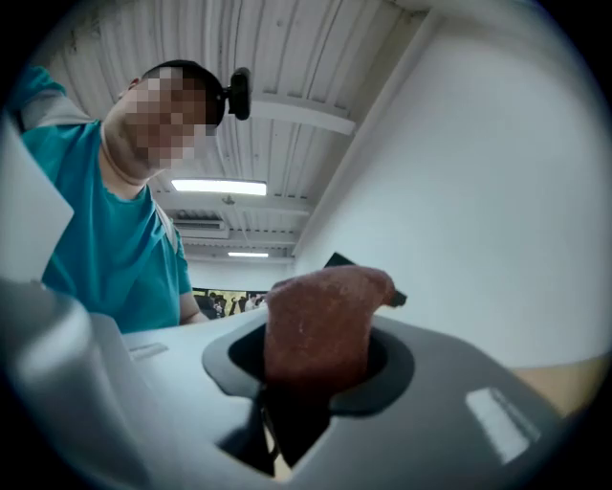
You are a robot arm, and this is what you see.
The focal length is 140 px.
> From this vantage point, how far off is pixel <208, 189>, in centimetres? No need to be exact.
Roughly 147cm
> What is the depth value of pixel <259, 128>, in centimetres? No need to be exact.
Roughly 135cm
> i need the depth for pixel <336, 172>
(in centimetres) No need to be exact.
Roughly 158cm
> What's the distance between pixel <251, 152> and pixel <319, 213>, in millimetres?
Roughly 1407mm
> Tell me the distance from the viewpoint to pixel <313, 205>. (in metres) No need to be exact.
Roughly 2.51m
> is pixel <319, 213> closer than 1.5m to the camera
No
